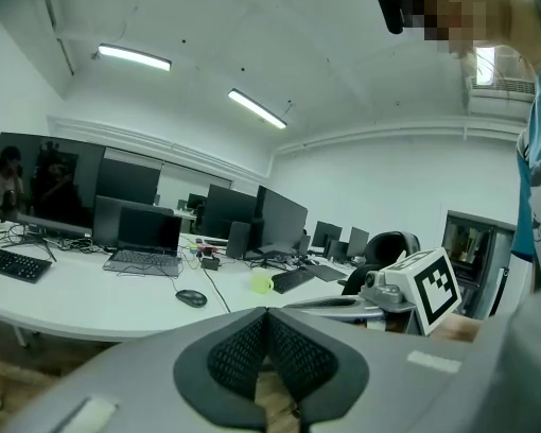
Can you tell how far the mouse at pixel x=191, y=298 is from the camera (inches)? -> 17.1 in
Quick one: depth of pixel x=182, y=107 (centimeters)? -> 281.6 cm
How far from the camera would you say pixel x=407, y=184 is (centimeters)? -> 194.1 cm
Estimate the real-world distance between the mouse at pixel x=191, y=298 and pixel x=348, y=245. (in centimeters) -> 179.6 cm
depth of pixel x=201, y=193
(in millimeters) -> 3727 mm
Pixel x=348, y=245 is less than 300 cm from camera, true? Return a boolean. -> true
